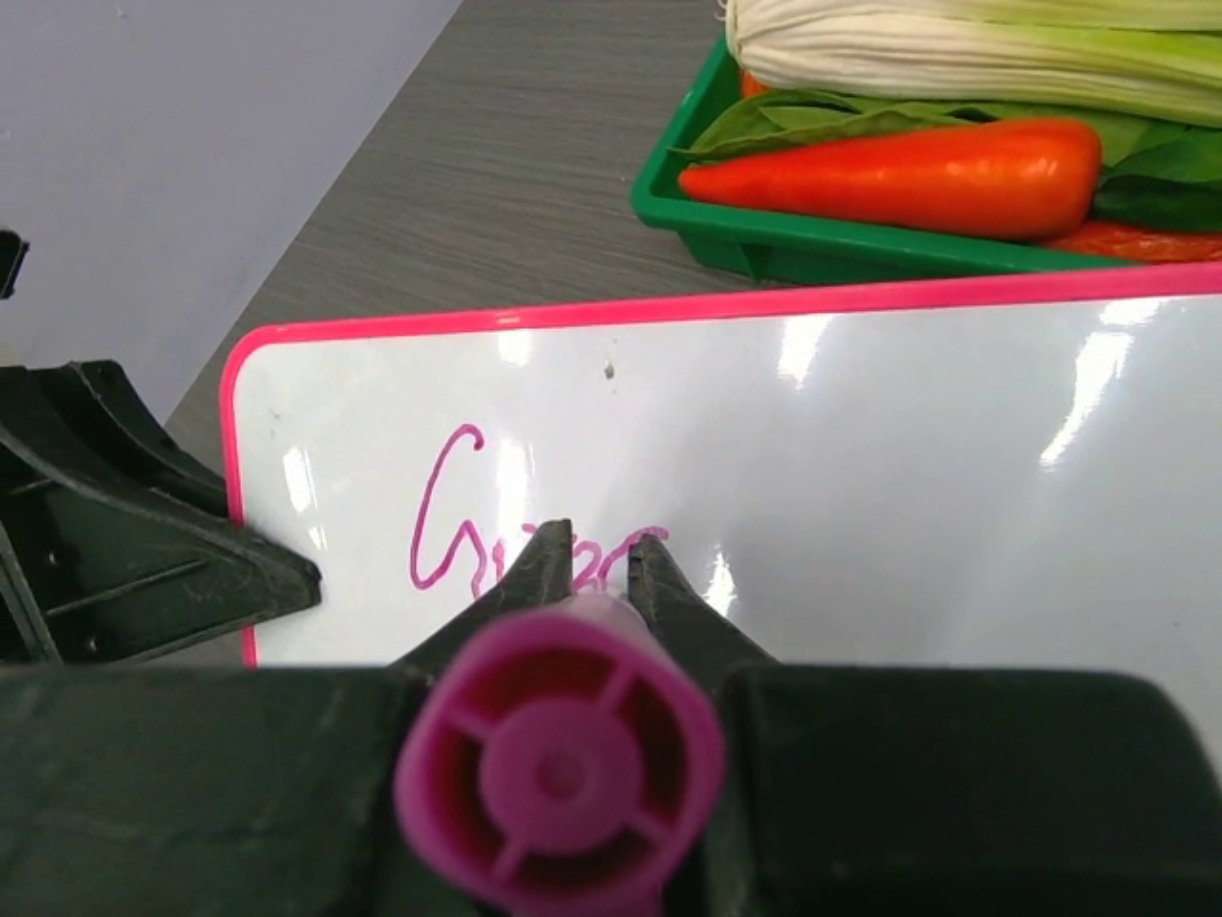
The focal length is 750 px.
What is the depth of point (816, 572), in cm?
16.6
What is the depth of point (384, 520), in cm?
22.2
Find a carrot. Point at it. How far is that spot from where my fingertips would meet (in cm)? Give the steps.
Where the fingertips would meet: pixel (599, 548), depth ≈ 14.9 cm
Carrot: pixel (898, 176), depth ≈ 29.1 cm
Ahead = object depth - fingertip depth = 29.1 - 14.9 = 14.2 cm
Right of the fingertips ≈ 11.4 cm
Down from the fingertips ≈ -12.8 cm
Straight-line distance = √(ahead² + right² + down²) = √(14.2² + 11.4² + (-12.8)²) = 22.3 cm
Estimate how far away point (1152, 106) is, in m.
0.27
